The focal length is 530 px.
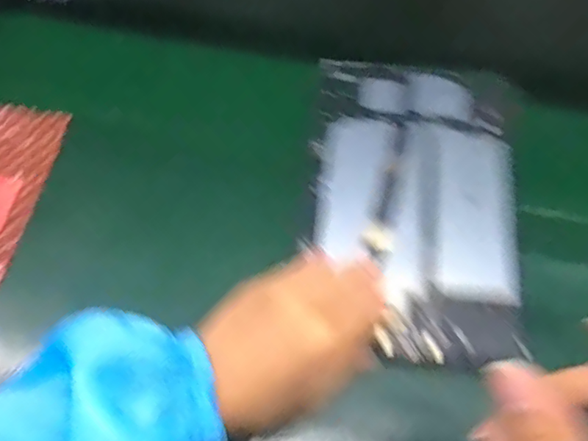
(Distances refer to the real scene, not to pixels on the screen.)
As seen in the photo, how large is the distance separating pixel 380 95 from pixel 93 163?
0.238m

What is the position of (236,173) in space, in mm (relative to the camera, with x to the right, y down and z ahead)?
(-47, -39, 435)

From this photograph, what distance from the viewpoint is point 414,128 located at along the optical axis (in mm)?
414

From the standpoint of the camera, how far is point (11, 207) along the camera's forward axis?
419 millimetres

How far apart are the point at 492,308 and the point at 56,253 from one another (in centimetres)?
31.7

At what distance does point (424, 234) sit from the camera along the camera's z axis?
14.72 inches

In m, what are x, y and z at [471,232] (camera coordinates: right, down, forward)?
(0.123, 0.008, 0.370)

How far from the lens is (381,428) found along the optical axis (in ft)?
1.093

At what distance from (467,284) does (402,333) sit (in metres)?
0.056

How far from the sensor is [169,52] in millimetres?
460

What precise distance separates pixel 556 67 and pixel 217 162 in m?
0.422

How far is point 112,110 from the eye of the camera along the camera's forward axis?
1.468ft

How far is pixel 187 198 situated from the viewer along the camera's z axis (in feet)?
1.428

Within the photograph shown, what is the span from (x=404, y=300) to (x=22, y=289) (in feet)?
0.906

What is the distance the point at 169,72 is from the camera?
45.3 cm

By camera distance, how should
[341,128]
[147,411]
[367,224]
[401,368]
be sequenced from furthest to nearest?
[341,128] > [367,224] > [401,368] > [147,411]

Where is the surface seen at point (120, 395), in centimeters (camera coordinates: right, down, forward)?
(-8.4, 8.5, 25.8)

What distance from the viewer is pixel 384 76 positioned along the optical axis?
1.424 feet

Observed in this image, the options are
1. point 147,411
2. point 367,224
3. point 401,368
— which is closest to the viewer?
point 147,411

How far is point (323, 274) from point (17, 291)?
22.9 centimetres

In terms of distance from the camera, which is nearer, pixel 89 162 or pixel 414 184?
pixel 414 184

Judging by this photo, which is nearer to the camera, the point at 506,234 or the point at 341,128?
the point at 506,234

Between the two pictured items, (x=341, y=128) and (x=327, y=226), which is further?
(x=341, y=128)
